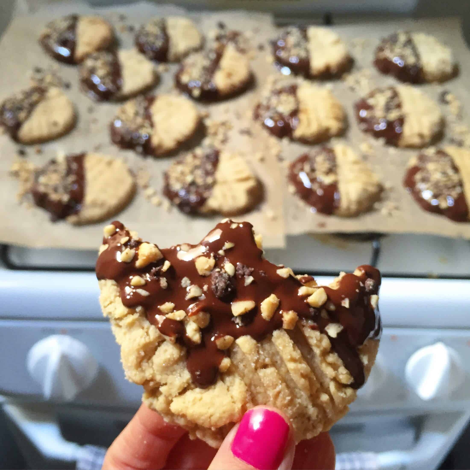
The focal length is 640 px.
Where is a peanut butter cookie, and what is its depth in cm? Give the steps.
Pixel: (237, 332)
Endpoints: (100, 294), (370, 367)
Size in the image = √((370 − 100)² + (367 − 294)²) = 280 px
True size ≈ 6.2 cm
Distance from the camera = focal length × true size / size in the image = 640 × 6.2 / 280 = 14.2 cm
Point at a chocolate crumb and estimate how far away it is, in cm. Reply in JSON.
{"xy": [222, 285], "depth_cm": 14.1}
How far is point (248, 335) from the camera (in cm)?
14.2
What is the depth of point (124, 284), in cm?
14.2
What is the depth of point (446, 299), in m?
0.197
